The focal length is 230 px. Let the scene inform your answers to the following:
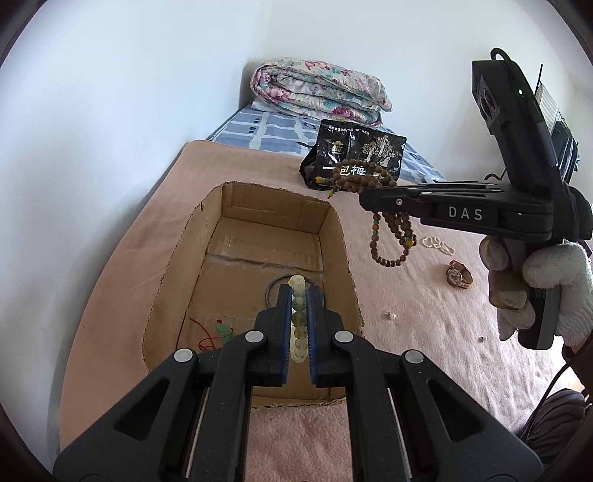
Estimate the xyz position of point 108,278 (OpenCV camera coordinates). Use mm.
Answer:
(-234, 55, 208)

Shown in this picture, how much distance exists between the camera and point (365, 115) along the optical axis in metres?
1.073

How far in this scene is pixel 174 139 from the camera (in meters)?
0.422

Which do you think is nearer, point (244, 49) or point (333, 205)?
point (333, 205)

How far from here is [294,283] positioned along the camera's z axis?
0.128m

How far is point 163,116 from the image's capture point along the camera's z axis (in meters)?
0.346

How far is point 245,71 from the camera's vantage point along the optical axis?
909 millimetres

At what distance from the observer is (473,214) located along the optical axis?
0.089 meters

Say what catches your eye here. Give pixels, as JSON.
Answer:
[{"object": "white knit glove", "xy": [552, 282]}]

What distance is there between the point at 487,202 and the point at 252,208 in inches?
11.68

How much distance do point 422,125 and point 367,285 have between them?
1.787 meters

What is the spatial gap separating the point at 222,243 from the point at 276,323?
22.9 centimetres

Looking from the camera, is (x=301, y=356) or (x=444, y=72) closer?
(x=301, y=356)

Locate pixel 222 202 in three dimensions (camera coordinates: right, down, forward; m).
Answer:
(-0.109, -0.046, 0.320)

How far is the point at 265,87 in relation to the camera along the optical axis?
3.034ft

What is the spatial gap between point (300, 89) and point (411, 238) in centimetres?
106.9

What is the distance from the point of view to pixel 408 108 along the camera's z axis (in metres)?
1.424

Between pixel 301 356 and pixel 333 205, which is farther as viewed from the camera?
pixel 333 205
